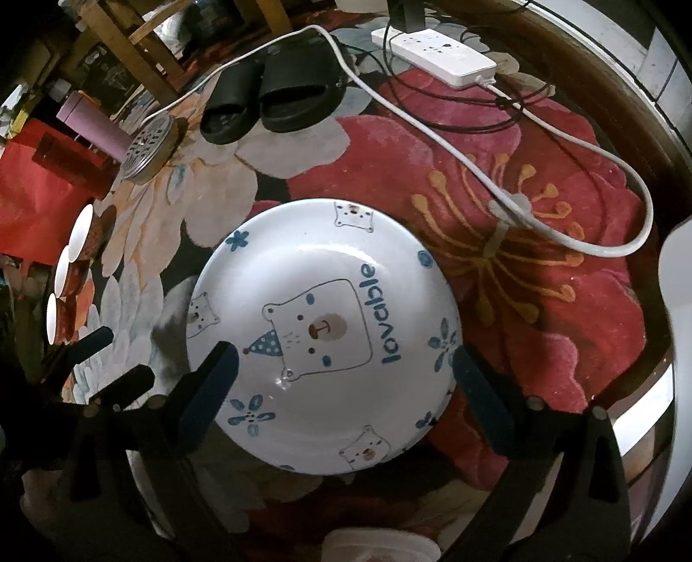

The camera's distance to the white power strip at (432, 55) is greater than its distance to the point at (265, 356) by 5.1 centimetres.
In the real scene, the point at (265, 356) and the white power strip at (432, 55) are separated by 38.9 centimetres, point to point.
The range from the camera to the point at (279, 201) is 25.6 centimetres.
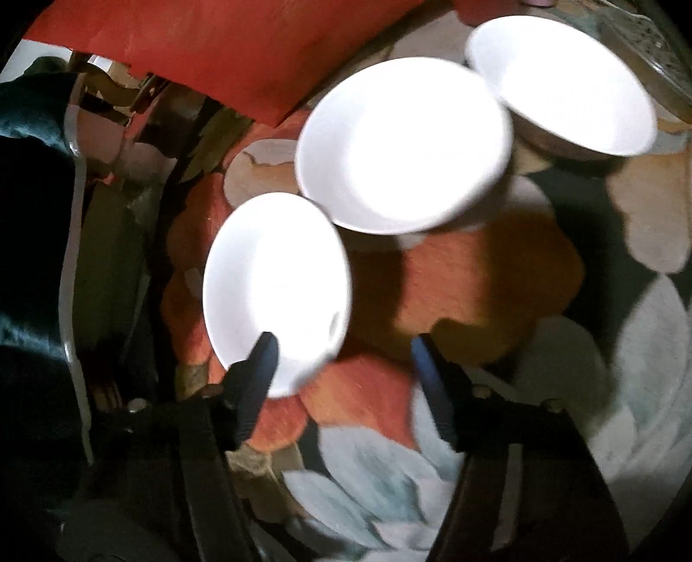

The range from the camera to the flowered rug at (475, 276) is 12.9 centimetres.
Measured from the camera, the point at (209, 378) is 22.4 centimetres away.
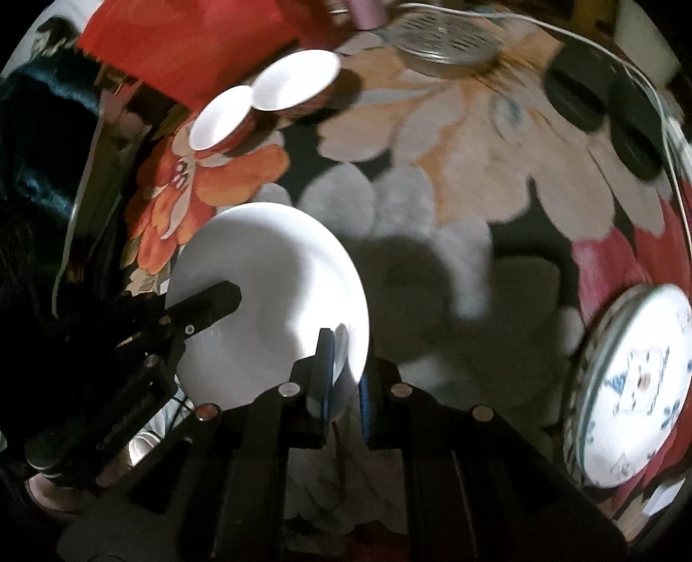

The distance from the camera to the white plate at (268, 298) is 15.1 centimetres.
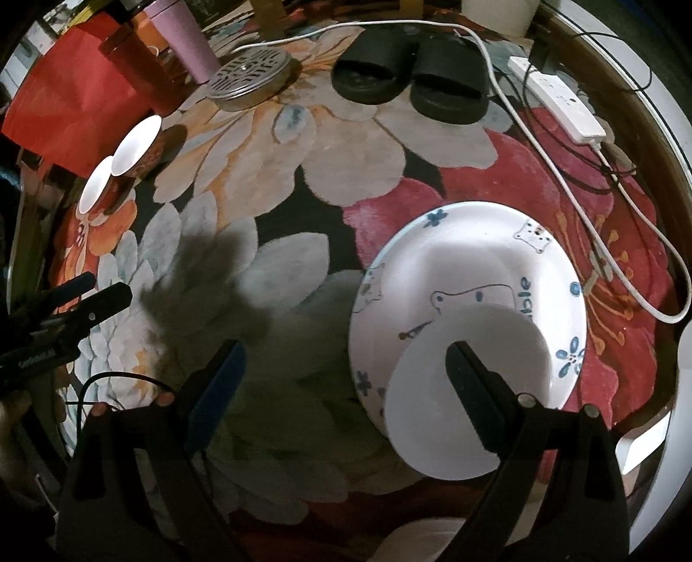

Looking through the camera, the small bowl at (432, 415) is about 12.5 centimetres away.
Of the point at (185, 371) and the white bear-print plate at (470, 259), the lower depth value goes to the white bear-print plate at (470, 259).
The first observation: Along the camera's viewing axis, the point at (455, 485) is 14.6 centimetres out.
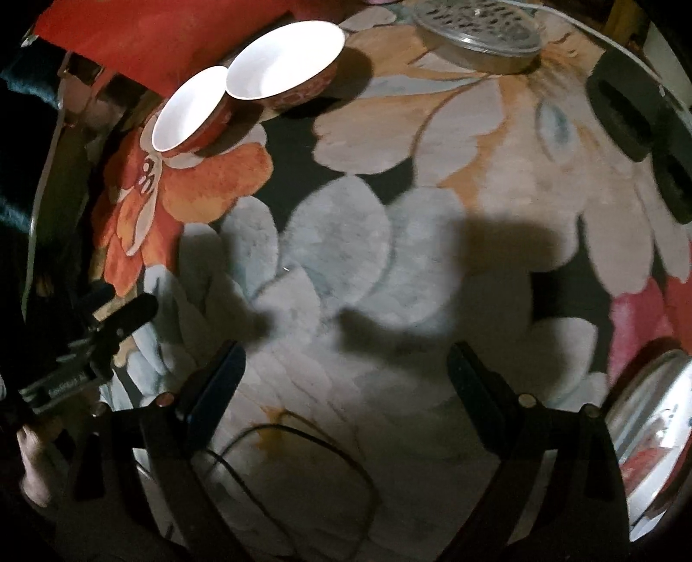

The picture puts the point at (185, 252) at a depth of 23.1 centimetres.
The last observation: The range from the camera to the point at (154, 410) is 6.2 centimetres.
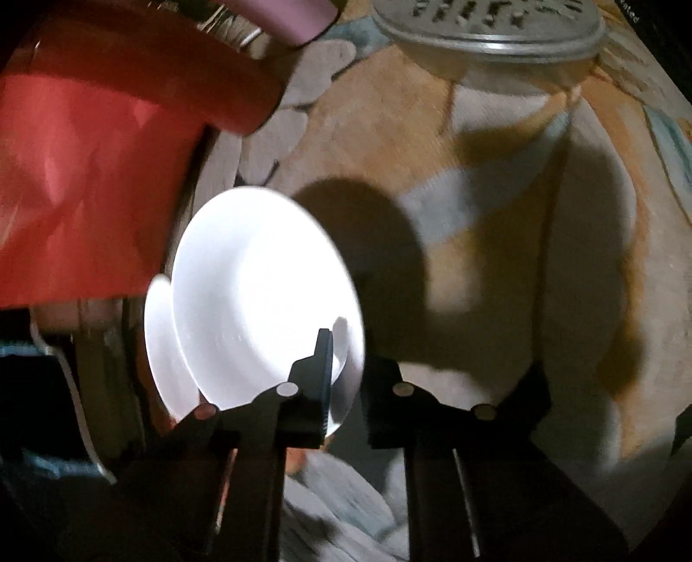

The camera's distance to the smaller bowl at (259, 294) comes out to 14.7 centimetres.
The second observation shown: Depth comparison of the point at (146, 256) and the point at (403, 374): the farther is the point at (146, 256).
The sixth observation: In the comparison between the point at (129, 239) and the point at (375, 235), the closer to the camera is the point at (375, 235).
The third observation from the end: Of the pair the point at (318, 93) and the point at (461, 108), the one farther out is the point at (318, 93).
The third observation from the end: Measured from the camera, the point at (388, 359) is 17.5 centimetres away.
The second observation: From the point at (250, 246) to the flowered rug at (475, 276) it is 13.4 centimetres.
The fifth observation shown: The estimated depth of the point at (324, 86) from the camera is 18.5 centimetres.
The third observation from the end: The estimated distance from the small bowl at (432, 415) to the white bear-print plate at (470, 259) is 11.8 centimetres.
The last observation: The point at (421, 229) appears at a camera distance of 11.8 centimetres.
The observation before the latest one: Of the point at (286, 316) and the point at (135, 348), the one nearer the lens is the point at (286, 316).
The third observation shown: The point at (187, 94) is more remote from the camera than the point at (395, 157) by 7.3 centimetres.
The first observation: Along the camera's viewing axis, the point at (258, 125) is 29.8 centimetres out.
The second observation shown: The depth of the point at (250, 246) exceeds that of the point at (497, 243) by 3.6 centimetres.
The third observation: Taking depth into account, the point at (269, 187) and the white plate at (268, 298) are 18.0 centimetres apart.
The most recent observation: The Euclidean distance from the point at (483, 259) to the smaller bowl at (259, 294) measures 11.8 centimetres.
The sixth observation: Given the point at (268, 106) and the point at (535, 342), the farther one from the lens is the point at (268, 106).
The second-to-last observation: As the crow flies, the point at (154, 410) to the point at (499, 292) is 19.5 centimetres.
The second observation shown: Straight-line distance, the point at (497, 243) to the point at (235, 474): 29.7 centimetres.
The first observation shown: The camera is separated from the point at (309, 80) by 25.0 centimetres.
